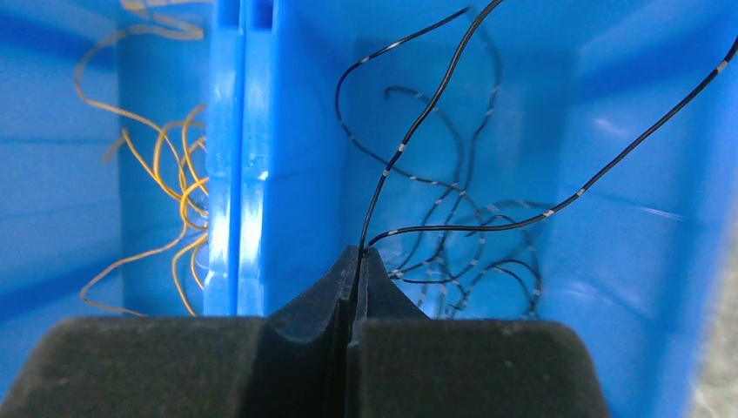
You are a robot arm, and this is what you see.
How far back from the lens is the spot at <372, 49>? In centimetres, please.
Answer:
20.9
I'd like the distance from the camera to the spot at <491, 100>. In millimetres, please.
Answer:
209
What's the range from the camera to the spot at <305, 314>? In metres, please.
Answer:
0.080
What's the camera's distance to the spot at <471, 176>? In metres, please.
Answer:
0.219
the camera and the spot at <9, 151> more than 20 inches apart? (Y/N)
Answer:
N
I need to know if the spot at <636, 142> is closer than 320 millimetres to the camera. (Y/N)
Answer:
Y
